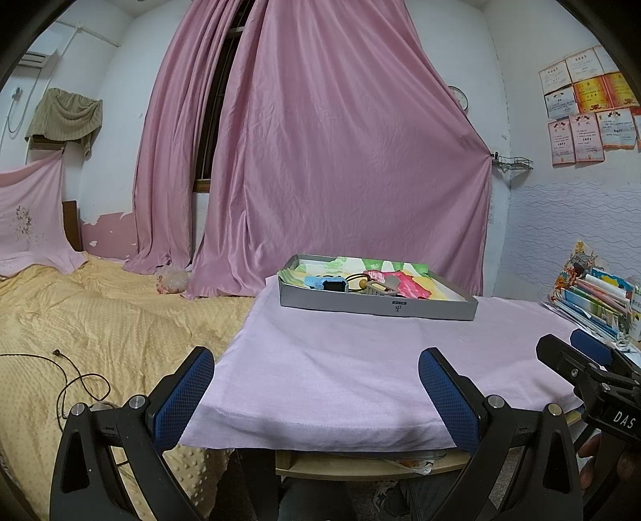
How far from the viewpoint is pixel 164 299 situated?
0.990m

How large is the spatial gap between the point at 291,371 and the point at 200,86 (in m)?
1.653

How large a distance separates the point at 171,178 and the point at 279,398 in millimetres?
1516

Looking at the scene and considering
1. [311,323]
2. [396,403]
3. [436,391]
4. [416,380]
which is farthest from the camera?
[311,323]

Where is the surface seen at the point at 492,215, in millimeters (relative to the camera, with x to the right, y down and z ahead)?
(1103, -406, 1232)

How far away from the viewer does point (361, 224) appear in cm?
119.2

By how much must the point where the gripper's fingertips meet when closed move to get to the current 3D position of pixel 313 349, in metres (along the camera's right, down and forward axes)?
(-0.004, 0.041, 0.129)

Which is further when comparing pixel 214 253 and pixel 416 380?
pixel 214 253

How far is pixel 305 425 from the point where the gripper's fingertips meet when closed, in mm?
83

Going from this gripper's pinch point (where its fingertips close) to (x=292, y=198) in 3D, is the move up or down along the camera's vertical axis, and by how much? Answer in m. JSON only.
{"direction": "up", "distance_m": 0.422}

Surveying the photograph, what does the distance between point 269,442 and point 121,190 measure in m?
2.014

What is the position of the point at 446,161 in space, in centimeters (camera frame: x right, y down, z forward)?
(70.1, -64.0, 109.9)

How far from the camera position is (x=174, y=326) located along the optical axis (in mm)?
731

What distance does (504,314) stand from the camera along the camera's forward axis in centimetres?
41.2

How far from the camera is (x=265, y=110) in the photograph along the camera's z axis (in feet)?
3.329

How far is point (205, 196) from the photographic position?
132.1cm

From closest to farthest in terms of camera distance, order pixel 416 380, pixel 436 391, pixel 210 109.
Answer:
pixel 436 391
pixel 416 380
pixel 210 109

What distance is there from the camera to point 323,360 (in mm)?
243

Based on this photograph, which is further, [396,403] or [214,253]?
[214,253]

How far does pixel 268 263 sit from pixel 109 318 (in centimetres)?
71.9

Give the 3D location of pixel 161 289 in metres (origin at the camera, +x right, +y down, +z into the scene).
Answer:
(-0.786, 0.053, 1.071)

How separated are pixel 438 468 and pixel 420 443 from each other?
0.130 m

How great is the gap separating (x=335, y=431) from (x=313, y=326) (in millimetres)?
161

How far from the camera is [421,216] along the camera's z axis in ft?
3.877

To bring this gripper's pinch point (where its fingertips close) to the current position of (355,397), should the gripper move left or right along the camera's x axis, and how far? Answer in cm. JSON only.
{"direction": "right", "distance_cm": 3.4}

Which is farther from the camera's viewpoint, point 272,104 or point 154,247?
point 154,247

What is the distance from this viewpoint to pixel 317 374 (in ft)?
0.720
